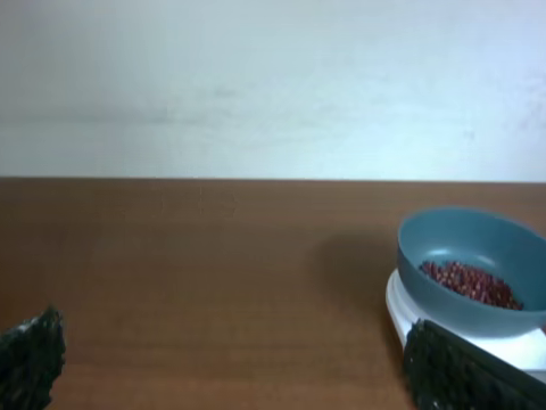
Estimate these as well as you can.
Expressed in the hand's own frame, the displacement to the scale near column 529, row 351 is three hundred one millimetres right, two hundred thirty-one millimetres down and two hundred five millimetres forward.
